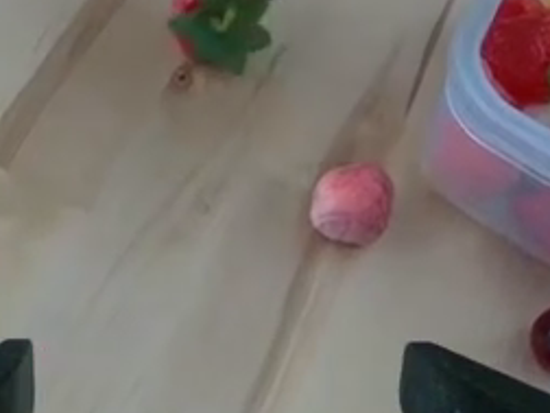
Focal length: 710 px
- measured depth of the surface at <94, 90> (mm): 256
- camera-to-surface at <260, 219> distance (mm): 253
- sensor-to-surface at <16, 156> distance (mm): 236
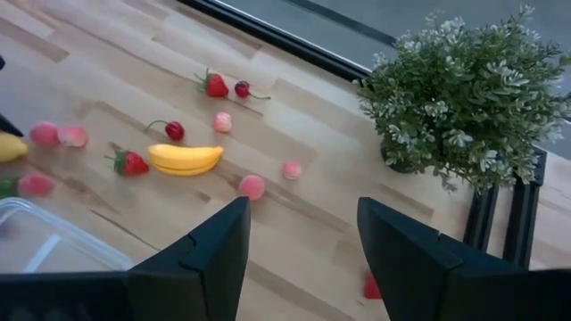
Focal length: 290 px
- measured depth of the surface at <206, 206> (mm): 376
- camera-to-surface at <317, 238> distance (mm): 373
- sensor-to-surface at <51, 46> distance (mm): 456
